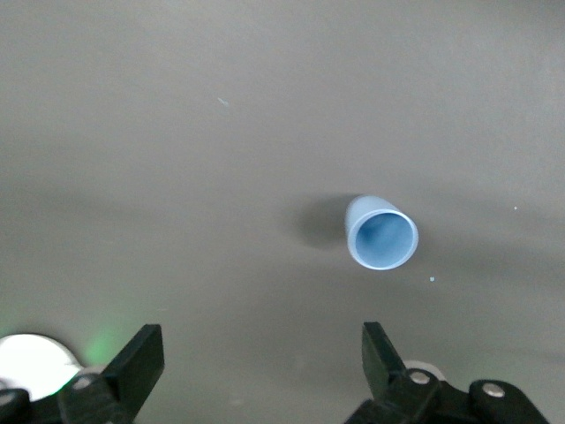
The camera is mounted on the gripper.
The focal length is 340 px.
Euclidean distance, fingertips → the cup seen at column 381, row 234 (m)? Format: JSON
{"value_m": 0.344}
